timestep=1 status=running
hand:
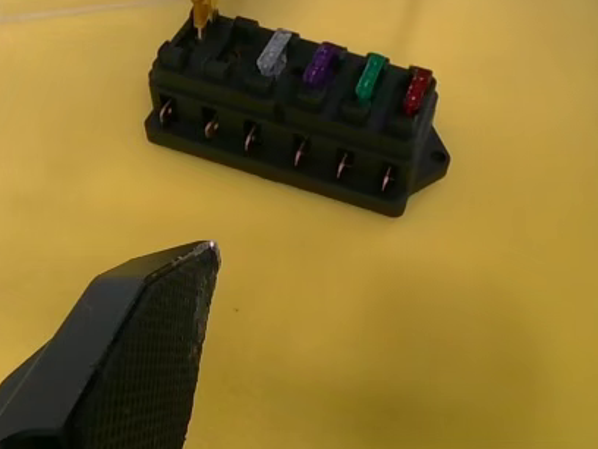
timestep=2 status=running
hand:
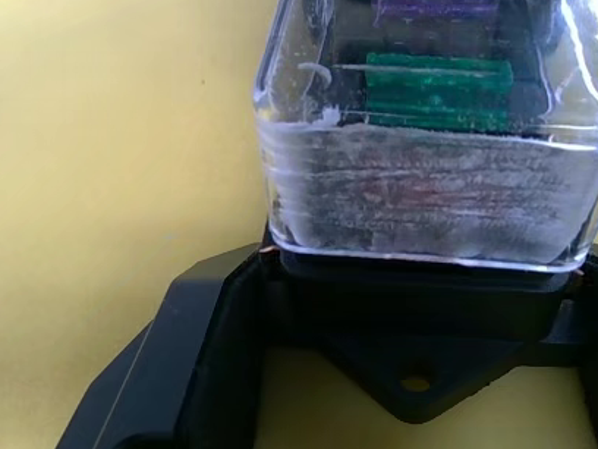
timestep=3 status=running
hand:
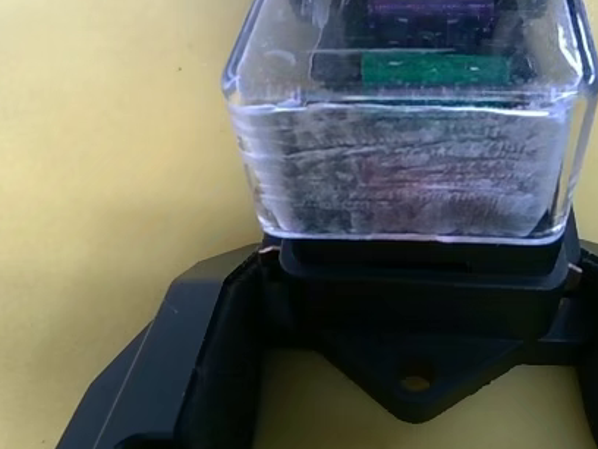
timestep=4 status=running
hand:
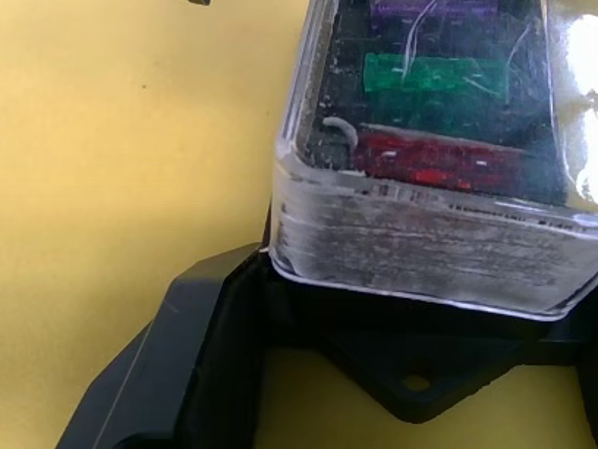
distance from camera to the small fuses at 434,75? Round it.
8 cm

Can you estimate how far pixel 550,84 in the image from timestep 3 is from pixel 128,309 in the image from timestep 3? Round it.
8 cm

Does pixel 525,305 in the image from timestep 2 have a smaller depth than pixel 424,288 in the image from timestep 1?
yes

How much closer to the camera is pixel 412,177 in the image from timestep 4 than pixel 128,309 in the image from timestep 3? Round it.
3 cm

